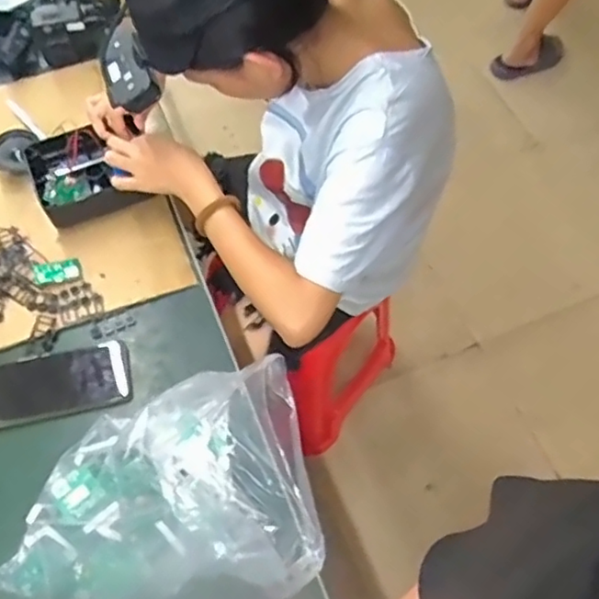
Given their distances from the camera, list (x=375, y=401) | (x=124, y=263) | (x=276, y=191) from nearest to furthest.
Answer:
(x=124, y=263) → (x=276, y=191) → (x=375, y=401)

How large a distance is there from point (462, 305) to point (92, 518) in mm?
1197

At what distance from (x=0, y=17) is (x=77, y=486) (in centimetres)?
78.5

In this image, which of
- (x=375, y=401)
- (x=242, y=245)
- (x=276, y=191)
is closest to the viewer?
(x=242, y=245)

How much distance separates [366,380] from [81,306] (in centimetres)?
84.9

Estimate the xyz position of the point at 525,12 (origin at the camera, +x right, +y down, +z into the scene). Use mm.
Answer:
(842, -1072, 2350)

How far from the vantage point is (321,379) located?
1.24m

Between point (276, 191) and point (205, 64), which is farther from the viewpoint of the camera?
point (276, 191)

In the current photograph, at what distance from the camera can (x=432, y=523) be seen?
1401 mm

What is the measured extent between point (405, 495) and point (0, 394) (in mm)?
955

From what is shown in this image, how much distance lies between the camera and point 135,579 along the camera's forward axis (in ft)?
2.02

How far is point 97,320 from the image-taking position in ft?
2.58

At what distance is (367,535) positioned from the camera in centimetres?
137.8

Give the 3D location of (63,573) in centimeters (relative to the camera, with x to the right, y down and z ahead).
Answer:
(-23.4, 27.3, 62.6)

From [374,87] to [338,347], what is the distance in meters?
0.56

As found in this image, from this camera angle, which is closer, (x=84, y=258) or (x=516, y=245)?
(x=84, y=258)

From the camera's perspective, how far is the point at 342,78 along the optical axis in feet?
2.53

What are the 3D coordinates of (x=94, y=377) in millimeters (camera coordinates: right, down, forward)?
(-240, 91, 737)

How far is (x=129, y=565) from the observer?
62.1 centimetres

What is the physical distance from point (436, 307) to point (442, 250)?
0.15 metres

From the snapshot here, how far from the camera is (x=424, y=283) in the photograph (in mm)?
1625

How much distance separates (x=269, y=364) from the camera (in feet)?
1.97
